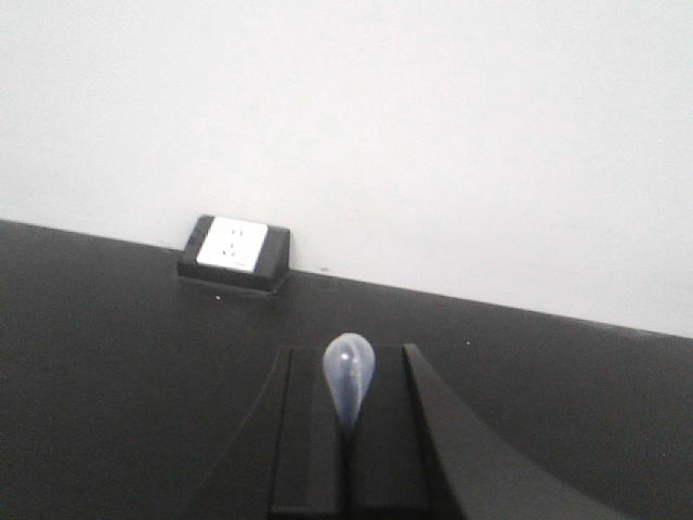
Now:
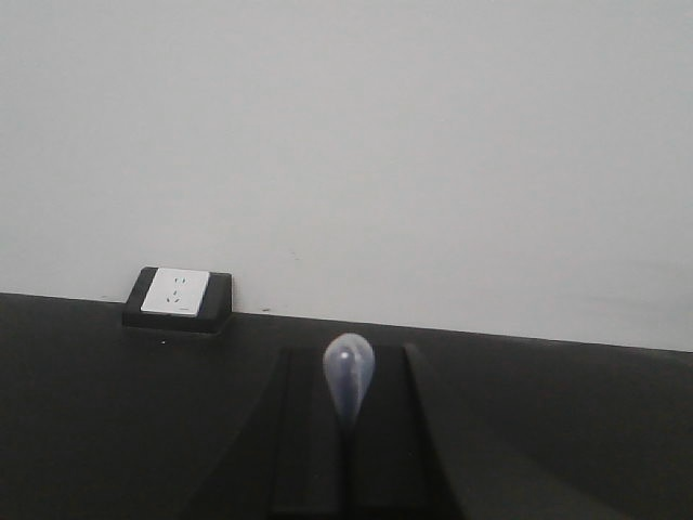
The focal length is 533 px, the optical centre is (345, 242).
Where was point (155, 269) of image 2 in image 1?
[212, 218]
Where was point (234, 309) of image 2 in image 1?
[292, 266]
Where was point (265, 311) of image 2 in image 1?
[324, 271]
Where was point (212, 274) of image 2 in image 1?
[270, 228]
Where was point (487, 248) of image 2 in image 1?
[577, 222]
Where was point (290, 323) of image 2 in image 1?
[349, 286]
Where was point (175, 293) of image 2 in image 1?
[232, 245]
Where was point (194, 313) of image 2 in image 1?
[250, 269]
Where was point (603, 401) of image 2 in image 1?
out of view
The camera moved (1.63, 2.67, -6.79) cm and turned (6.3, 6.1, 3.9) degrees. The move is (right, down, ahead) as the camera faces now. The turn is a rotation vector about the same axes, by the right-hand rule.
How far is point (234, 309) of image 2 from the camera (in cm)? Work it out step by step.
Match in image 1: (292, 266)
Lens distortion: small
Corrected for the turn = (292, 266) rotated by (-6.3, -6.1, -3.9) degrees = (237, 332)
Disparity in y = 332 − 309 = 23 px
Pixels from centre = 332 − 242 = 90 px
Depth = (focal length × move down − pixels from centre × move ahead) ÷ disparity = (533 × 2.67 − 90 × (-6.79)) ÷ 23 = (1423.11 − (-611.1)) ÷ 23 = 2034.21 ÷ 23 = 88.4 cm
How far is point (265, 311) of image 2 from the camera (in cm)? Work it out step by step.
Match in image 1: (324, 271)
Lens distortion: small
Corrected for the turn = (324, 271) rotated by (-6.3, -6.1, -3.9) degrees = (270, 334)
Disparity in y = 334 − 311 = 23 px
Pixels from centre = 334 − 242 = 92 px
Depth = (focal length × move down − pixels from centre × move ahead) ÷ disparity = (533 × 2.67 − 92 × (-6.79)) ÷ 23 = (1423.11 − (-624.68)) ÷ 23 = 2047.79 ÷ 23 = 89.0 cm
